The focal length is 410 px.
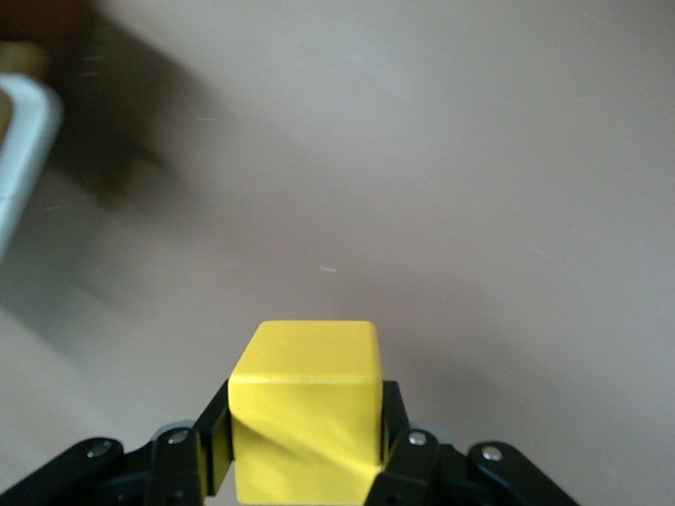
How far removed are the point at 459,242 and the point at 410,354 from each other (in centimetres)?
11.7

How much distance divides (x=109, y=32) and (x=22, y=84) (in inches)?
7.00

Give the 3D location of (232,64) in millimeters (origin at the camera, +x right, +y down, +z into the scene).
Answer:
(-102, -181, 386)

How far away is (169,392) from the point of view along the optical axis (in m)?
0.457

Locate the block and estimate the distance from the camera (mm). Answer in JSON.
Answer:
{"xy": [306, 407], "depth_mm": 134}

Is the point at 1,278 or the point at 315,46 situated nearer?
the point at 315,46

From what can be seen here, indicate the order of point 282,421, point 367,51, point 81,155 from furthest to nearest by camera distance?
point 81,155 > point 367,51 > point 282,421

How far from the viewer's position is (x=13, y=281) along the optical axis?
478 mm

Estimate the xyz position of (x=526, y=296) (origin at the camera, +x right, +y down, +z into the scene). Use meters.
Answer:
(0.166, 0.038, 0.362)

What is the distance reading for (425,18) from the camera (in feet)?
1.134

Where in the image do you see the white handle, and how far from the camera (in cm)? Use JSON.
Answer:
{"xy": [21, 158], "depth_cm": 27.9}

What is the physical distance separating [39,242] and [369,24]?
16.87 inches

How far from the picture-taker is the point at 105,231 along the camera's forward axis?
442 mm

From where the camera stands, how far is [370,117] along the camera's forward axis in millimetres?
367

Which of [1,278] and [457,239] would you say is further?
[1,278]

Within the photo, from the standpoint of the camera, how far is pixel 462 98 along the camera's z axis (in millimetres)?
349

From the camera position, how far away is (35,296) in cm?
47.5

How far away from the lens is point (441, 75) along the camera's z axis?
350 millimetres

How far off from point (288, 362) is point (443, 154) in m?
0.272
